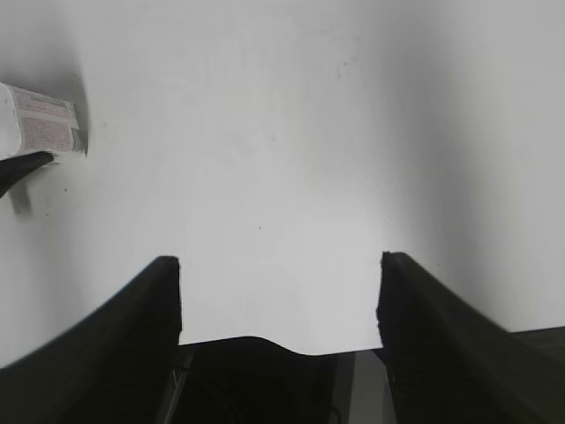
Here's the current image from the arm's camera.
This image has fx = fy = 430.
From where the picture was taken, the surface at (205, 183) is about 39.1 cm away.
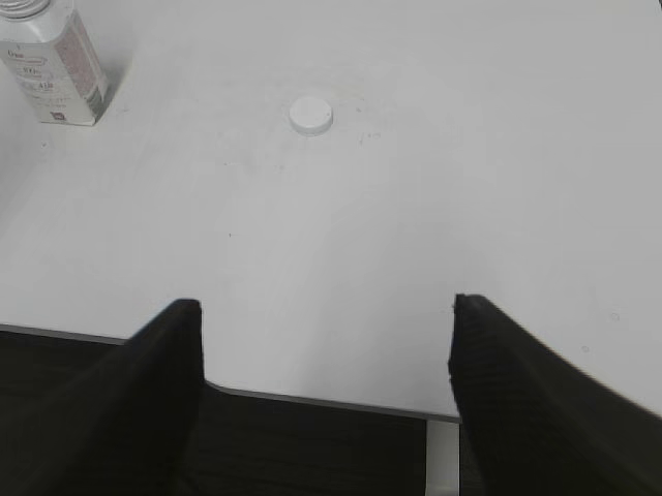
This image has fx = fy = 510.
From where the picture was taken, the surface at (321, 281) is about 38.1 cm away.
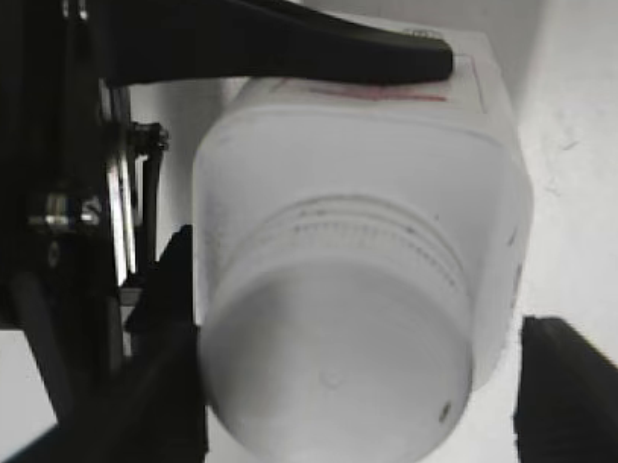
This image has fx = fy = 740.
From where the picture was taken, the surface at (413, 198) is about 11.7 cm away.
